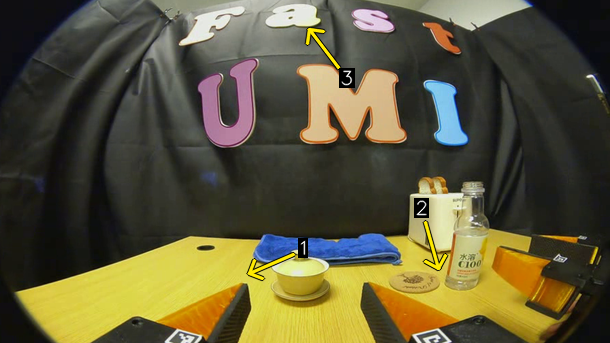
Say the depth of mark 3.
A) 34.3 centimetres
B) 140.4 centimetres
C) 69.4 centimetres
C
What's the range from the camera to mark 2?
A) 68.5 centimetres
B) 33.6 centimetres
B
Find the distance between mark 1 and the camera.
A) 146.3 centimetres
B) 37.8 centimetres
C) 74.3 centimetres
B
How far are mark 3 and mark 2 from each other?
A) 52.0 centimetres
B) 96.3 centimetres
B
